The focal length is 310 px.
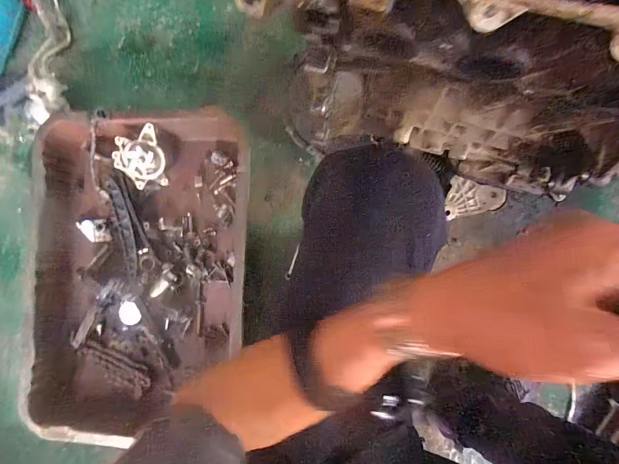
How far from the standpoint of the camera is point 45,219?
634mm

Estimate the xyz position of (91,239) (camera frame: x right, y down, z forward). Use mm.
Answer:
(-475, 15, 685)

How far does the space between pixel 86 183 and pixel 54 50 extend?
11.63 inches

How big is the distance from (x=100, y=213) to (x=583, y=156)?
835mm

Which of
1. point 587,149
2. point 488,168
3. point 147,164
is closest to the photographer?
point 587,149

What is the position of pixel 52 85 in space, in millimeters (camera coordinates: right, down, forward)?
(-539, -307, 659)

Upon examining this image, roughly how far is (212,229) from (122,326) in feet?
0.939

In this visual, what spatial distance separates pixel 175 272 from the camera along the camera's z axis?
26.07 inches

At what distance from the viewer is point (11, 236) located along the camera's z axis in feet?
2.340

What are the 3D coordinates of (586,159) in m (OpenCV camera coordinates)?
(0.306, -0.080, 0.348)

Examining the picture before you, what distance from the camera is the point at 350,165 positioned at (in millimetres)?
500

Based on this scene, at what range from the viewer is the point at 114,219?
65.6 cm

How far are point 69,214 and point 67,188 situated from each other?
5.4cm

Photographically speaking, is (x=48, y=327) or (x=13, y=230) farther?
(x=13, y=230)

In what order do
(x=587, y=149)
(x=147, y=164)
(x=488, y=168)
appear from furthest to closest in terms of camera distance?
(x=147, y=164) → (x=488, y=168) → (x=587, y=149)

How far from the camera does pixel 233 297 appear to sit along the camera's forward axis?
0.665 metres

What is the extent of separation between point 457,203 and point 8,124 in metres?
1.012

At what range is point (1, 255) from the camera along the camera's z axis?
2.357 feet

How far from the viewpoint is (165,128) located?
0.639 meters

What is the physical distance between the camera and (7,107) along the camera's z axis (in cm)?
72.3

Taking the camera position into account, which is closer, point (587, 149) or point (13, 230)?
point (587, 149)

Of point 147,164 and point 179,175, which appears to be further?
point 179,175

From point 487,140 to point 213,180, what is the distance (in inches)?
20.15
